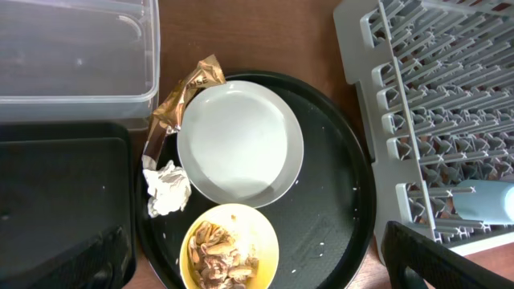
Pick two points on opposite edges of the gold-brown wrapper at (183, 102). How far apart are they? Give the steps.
Actual span ≈ 14.6 cm
Edge pixels: (144, 148), (218, 63)
Apparent span = √((218 − 144)² + (148 − 63)²) = 113 px
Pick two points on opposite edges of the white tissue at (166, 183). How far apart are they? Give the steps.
Actual span ≈ 5.4 cm
Edge pixels: (163, 167), (171, 211)
Apparent span = √((171 − 163)² + (211 − 167)²) = 45 px
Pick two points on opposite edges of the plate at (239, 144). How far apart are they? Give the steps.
Actual span ≈ 19.4 cm
Edge pixels: (177, 136), (303, 150)
Apparent span = √((303 − 177)² + (150 − 136)²) = 127 px
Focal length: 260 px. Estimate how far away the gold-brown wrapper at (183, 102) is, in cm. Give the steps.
Distance = focal length × actual span ÷ apparent span = 260 × 14.6 ÷ 113 = 33.6 cm
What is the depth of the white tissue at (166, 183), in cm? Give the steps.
Distance = focal length × actual span ÷ apparent span = 260 × 5.4 ÷ 45 = 31.2 cm
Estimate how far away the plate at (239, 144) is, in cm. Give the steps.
Distance = focal length × actual span ÷ apparent span = 260 × 19.4 ÷ 127 = 39.7 cm
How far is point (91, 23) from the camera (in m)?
0.361
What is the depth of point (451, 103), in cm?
52.1
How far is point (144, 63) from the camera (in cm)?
37.2
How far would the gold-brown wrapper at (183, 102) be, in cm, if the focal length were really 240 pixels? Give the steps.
Distance = focal length × actual span ÷ apparent span = 240 × 14.6 ÷ 113 = 31.0 cm
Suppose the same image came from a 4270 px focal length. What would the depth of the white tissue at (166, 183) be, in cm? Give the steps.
Distance = focal length × actual span ÷ apparent span = 4270 × 5.4 ÷ 45 = 512.4 cm
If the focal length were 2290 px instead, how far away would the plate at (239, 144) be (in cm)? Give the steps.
Distance = focal length × actual span ÷ apparent span = 2290 × 19.4 ÷ 127 = 349.8 cm
